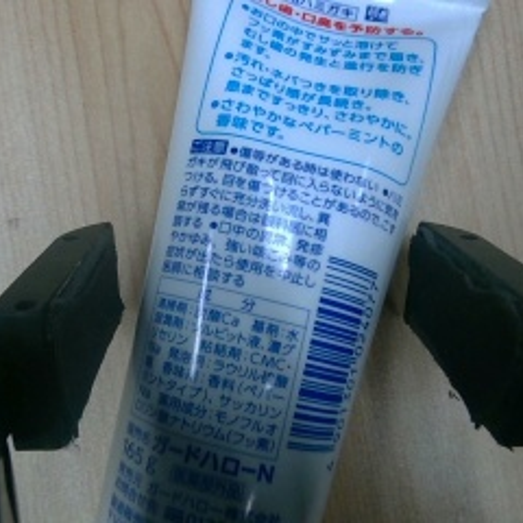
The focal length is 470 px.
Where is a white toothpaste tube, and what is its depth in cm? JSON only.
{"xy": [282, 219], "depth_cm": 8.1}
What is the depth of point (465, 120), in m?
0.11
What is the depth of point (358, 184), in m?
0.08
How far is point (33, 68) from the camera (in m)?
0.11
